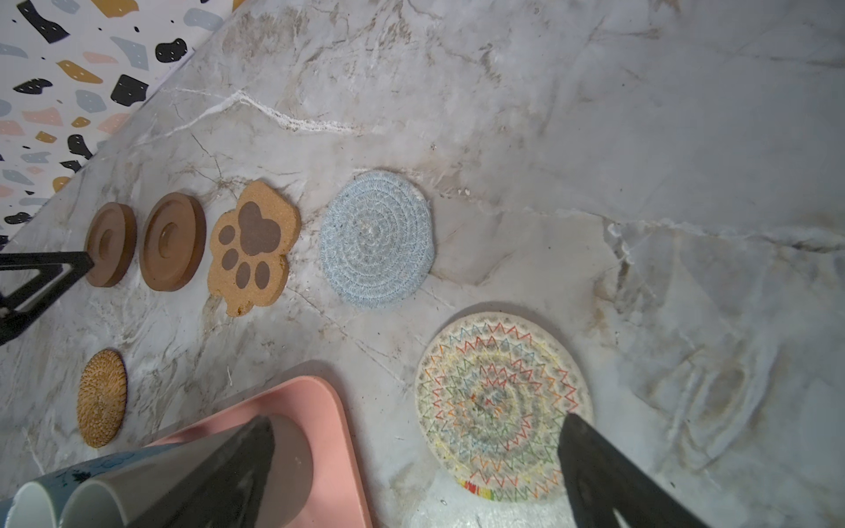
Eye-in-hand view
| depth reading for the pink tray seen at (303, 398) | 24.3 centimeters |
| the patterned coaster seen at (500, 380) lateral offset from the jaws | right by 5.2 centimeters |
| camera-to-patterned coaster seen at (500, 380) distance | 18.7 centimeters |
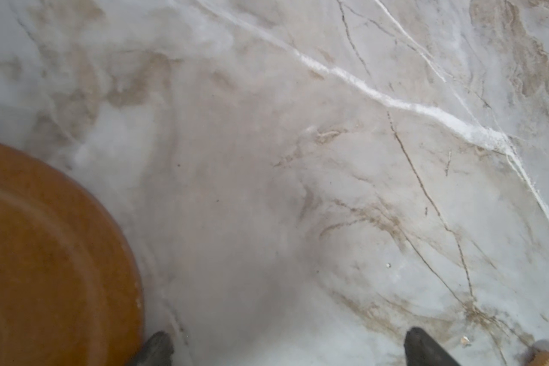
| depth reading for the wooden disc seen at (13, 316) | 7.6 centimeters |
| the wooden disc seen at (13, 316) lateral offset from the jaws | left by 7.3 centimeters |
